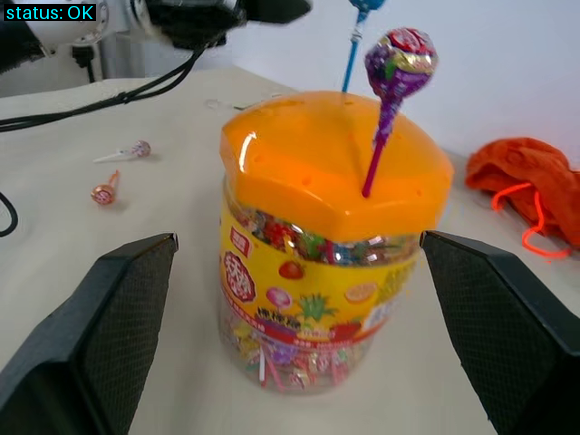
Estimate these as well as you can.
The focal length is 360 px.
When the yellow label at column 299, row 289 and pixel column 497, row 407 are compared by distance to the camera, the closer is pixel column 497, row 407.
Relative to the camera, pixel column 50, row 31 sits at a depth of 12 inches.
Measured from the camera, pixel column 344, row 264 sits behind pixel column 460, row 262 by 5 inches.
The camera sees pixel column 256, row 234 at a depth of 8 inches.
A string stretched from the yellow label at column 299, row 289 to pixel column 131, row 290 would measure 6 inches.
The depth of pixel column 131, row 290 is 3 inches.
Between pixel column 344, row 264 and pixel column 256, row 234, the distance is 2 inches.
